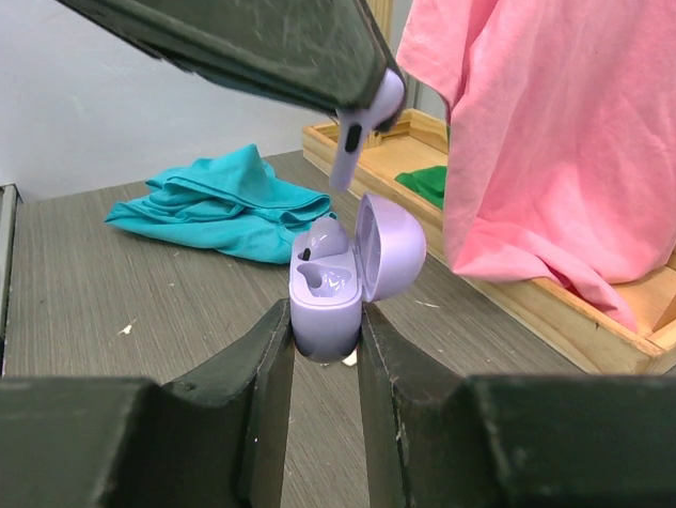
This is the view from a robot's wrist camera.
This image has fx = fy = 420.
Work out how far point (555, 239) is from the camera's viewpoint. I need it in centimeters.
Roughly 43.3 cm.
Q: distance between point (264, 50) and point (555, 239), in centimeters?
Roughly 41.9 cm.
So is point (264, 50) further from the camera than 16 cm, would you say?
No.
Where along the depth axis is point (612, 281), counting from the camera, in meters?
Roughly 0.442 m.
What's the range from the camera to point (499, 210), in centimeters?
Roughly 45.5 cm.
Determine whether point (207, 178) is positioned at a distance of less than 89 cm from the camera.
Yes.
